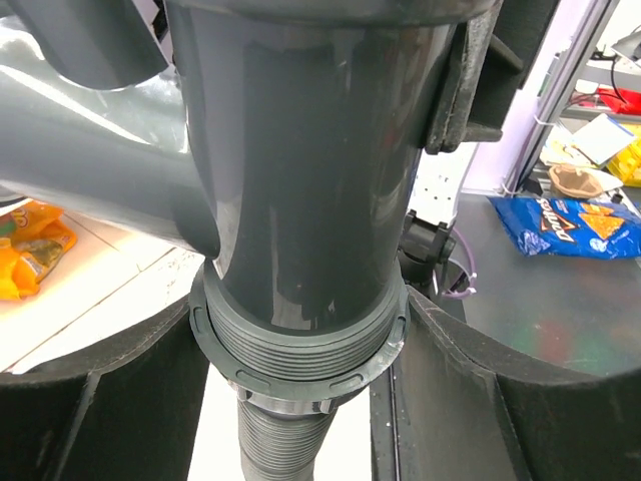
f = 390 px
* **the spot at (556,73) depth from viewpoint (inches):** 28
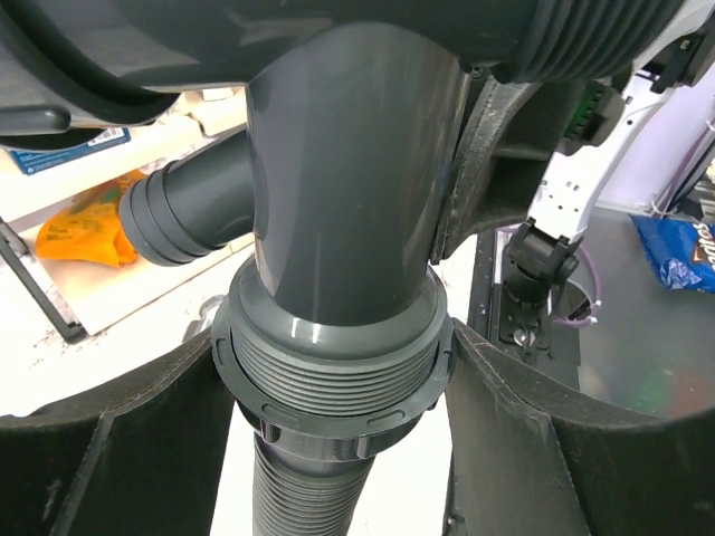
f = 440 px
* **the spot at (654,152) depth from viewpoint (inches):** 30
